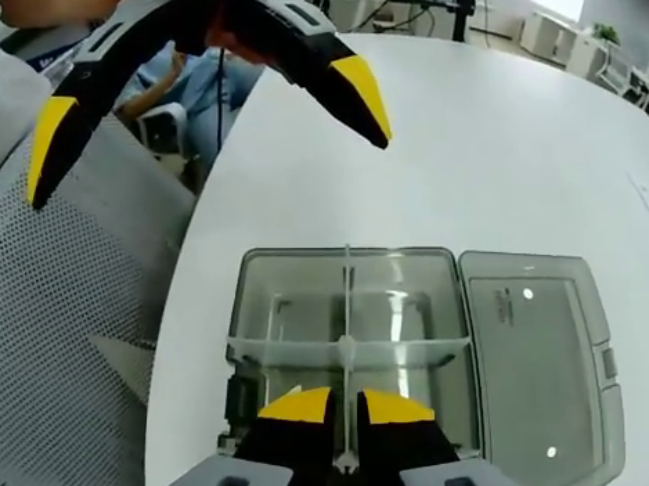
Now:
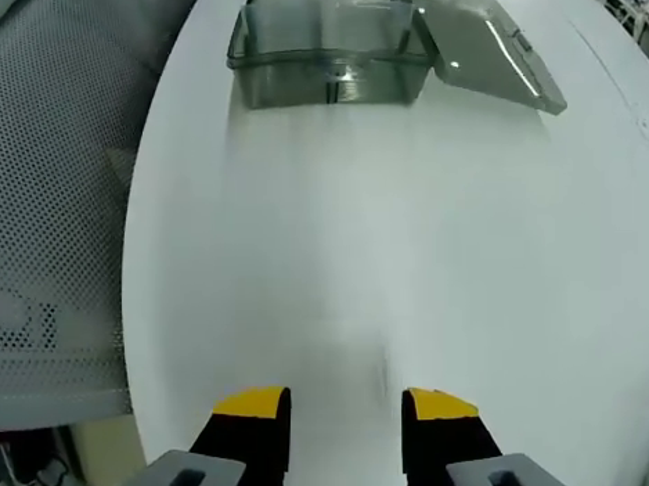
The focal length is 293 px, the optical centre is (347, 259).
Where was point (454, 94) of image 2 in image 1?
hidden
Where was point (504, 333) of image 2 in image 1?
out of view
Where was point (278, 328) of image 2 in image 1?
out of view
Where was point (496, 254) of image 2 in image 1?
out of view
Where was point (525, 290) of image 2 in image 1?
out of view
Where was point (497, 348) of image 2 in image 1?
out of view
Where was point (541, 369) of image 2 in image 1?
out of view
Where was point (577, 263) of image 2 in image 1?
out of view
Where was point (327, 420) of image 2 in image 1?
out of view
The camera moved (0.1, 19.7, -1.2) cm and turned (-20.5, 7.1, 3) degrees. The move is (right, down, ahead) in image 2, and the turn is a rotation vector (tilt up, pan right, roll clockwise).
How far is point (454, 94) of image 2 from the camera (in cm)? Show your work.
In image 1: hidden, so can't triangulate
Depth ~ 17.8 cm
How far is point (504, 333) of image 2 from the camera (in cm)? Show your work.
In image 1: out of view, so can't triangulate
Depth ~ 14.7 cm
